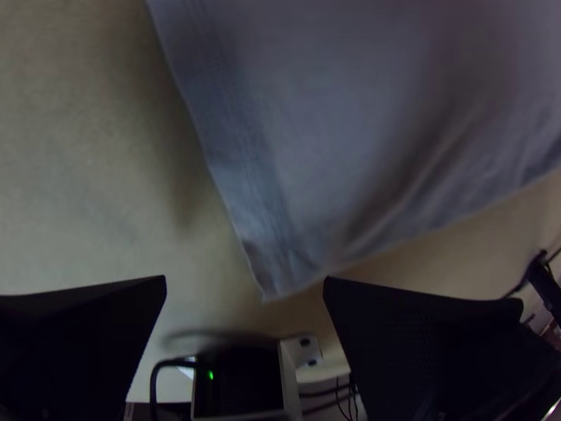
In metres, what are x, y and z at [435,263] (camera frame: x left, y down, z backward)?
(-0.105, 0.035, -0.158)

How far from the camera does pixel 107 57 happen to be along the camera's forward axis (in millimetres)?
74

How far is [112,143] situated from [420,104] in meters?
0.132

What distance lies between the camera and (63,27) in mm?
61

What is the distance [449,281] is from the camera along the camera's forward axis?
172mm

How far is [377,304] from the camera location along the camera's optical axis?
72mm

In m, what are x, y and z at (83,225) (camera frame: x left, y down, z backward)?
(0.096, 0.007, -0.107)

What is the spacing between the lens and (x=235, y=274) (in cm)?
13.4

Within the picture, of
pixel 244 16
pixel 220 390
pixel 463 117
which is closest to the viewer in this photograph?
pixel 244 16

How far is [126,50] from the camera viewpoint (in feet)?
0.244

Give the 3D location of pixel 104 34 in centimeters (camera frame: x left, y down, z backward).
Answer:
(6.3, -6.8, -6.9)

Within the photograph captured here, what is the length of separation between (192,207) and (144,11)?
0.085m

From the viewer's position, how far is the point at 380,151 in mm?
110

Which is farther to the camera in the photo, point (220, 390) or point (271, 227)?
point (220, 390)

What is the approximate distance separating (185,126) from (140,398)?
299mm

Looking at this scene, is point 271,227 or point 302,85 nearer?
point 302,85

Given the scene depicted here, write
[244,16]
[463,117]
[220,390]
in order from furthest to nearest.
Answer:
[220,390]
[463,117]
[244,16]

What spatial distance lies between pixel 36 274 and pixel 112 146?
0.116 m

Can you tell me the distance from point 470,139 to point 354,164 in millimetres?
71

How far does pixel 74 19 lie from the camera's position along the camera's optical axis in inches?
2.39

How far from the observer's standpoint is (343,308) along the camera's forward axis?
0.091 metres

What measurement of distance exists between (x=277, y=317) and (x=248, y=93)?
127 millimetres
